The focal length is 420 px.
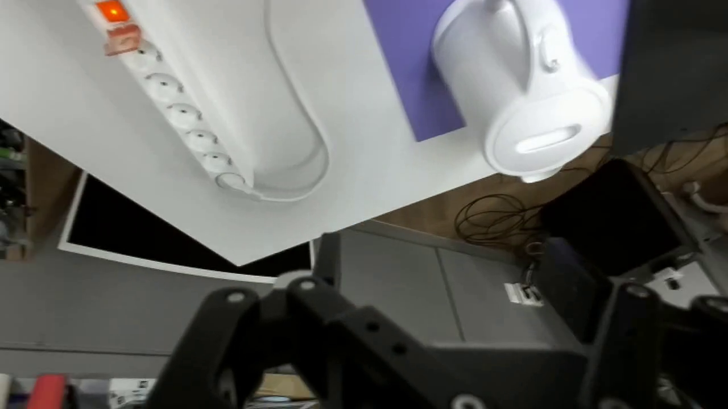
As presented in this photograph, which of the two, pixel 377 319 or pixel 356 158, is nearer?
pixel 377 319

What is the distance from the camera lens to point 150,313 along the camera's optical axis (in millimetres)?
1138

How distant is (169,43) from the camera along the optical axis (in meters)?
0.437

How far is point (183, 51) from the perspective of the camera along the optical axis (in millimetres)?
465

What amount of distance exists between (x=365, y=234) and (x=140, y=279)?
1.168 metres

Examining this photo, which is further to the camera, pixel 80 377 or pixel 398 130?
pixel 80 377

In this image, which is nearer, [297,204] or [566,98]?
[566,98]

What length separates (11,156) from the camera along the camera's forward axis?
3.334 ft

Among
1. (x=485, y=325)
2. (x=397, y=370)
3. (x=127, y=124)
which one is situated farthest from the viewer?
(x=485, y=325)

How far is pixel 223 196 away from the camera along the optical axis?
0.683 meters

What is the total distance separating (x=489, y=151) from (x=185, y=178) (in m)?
0.456

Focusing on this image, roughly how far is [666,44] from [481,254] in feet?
6.535

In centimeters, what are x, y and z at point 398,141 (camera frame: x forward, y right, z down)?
(63.9, 4.8, -9.9)

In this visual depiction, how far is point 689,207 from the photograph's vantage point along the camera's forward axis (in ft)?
7.679

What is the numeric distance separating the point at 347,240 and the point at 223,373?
2003 millimetres

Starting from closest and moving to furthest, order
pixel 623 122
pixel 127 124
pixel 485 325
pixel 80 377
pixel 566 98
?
pixel 566 98 < pixel 127 124 < pixel 623 122 < pixel 80 377 < pixel 485 325

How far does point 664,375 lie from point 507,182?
2011mm

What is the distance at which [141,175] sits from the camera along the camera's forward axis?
619mm

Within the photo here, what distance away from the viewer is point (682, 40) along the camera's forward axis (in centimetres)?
55.6

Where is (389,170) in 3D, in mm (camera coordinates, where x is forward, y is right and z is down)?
(690, 37, -60)

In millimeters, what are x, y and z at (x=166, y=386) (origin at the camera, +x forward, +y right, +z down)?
(80, -38, 35)

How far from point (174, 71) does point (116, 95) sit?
4.60 inches

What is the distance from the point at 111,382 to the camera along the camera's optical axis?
95.5 centimetres
